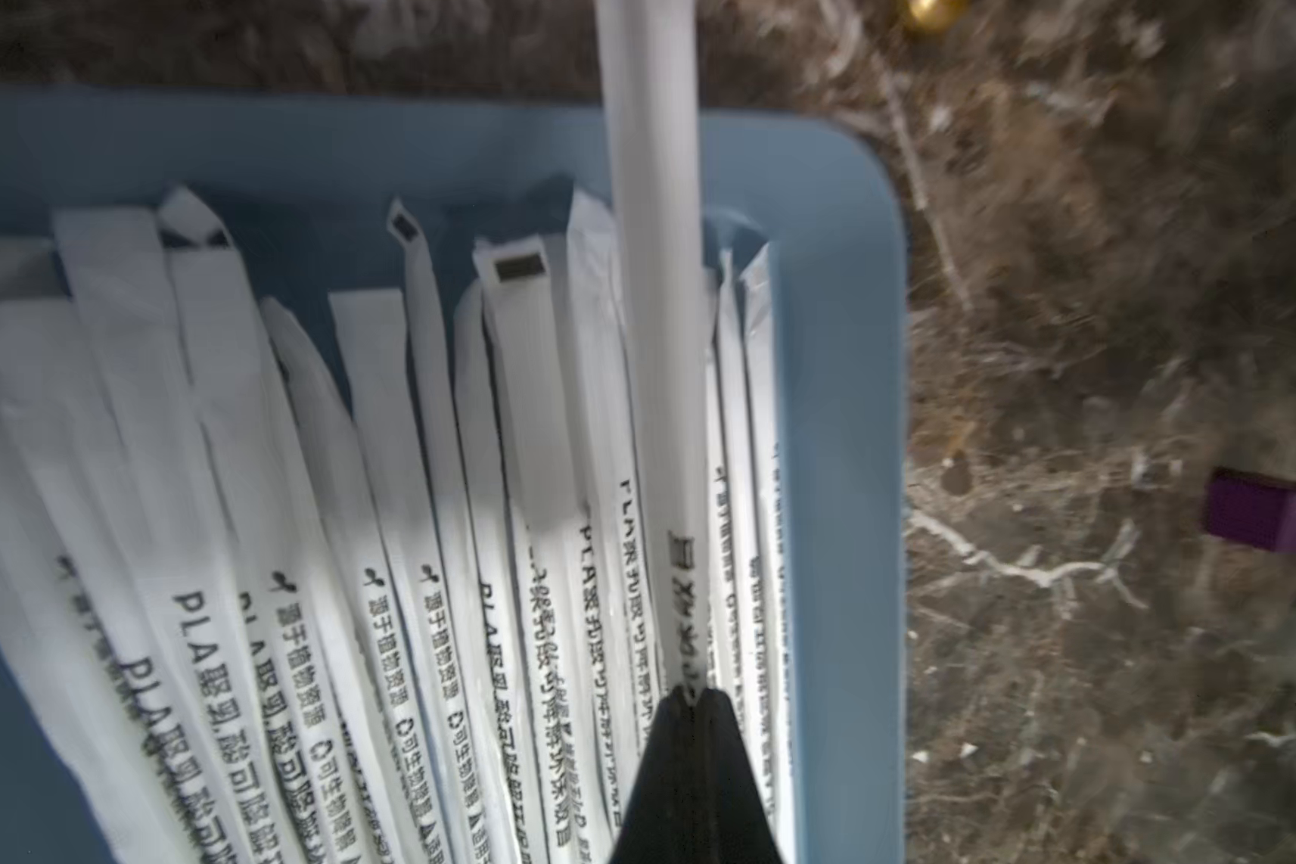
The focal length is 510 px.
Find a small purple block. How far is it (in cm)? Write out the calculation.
Location: (1260, 520)
Opposite edges: (1254, 548), (1269, 476)
Size in the image = √((1269 − 1254)² + (548 − 476)²) = 74 px
Physical size ≈ 3.3 cm
Distance from the camera = focal length × physical size ÷ size in the image = 510 × 3.3 ÷ 74 = 22.7 cm
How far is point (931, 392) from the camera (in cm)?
18.1
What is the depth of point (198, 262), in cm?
9.6
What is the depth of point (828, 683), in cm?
16.1
